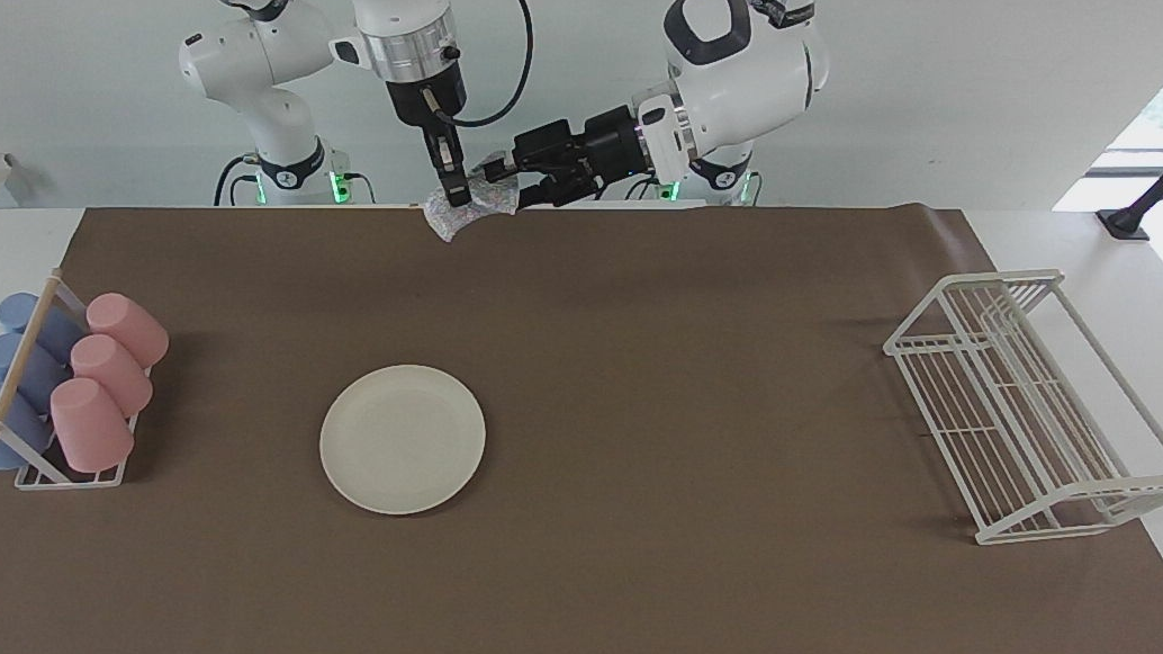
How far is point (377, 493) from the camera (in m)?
0.919
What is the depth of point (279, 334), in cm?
107.5
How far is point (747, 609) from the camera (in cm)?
84.8
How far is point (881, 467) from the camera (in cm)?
96.1
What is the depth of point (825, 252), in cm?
119.3
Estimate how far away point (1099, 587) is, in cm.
87.8
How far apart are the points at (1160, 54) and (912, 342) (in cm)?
142.8
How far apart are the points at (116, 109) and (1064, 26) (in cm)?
237.6
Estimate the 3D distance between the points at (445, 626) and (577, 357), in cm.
43.3
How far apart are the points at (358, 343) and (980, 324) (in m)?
0.871
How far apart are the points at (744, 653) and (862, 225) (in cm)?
79.8
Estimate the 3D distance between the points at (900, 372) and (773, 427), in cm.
23.4
